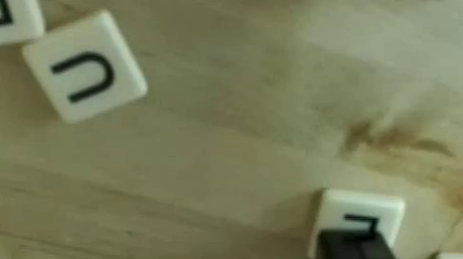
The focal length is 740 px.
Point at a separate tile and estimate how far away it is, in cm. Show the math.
Location: (360, 207)
Opposite edges: (314, 222), (400, 231)
Apparent size = sqrt((400 - 314)^2 + (231 - 222)^2) = 86 px
Physical size: about 2.0 cm
Distance = focal length * physical size / apparent size = 740 * 2.0 / 86 = 17.2 cm
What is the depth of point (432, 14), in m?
0.14
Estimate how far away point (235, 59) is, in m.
0.15
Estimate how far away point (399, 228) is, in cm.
17.2
